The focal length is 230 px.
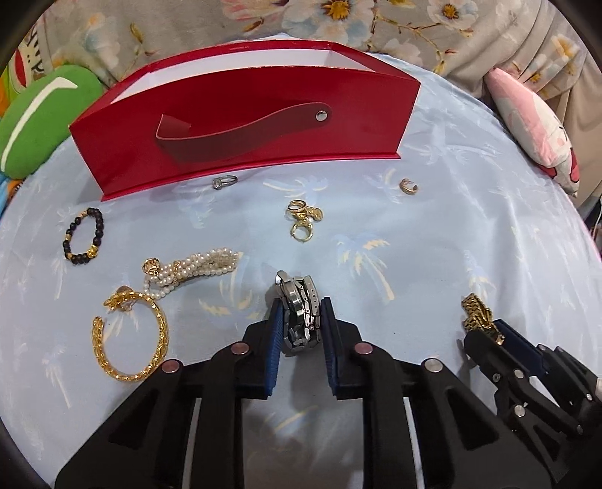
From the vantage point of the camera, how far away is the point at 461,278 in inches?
5.69

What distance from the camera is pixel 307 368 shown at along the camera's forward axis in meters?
0.110

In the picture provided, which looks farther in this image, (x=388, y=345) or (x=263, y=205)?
(x=263, y=205)

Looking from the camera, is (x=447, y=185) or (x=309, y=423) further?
(x=447, y=185)

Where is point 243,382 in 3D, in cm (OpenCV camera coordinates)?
(-1.9, 4.6, 6.5)

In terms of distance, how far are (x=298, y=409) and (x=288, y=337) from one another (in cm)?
4.0

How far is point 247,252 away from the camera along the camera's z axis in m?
0.148

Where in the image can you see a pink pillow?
(534, 128)

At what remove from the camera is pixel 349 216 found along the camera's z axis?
0.170m

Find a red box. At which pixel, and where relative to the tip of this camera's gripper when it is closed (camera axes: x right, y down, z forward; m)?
(241, 117), offset (-0.046, -0.134, 0.027)

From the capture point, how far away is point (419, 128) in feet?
0.892

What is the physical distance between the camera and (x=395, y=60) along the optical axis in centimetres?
44.2

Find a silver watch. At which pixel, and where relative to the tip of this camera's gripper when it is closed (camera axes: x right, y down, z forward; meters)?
(300, 314), offset (0.000, 0.001, -0.018)

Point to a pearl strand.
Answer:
(192, 268)

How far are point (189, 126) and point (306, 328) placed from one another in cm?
16.5

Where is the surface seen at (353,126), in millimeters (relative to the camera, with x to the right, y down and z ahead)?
(48, -106, 187)

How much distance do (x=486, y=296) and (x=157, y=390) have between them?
0.209 meters

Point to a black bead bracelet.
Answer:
[84,236]

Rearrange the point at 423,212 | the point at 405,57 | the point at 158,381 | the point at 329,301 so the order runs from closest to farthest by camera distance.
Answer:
the point at 158,381
the point at 329,301
the point at 423,212
the point at 405,57

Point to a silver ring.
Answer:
(225, 181)

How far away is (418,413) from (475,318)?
4.09 inches

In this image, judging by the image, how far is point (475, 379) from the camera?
3.95 inches

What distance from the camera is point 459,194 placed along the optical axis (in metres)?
0.200
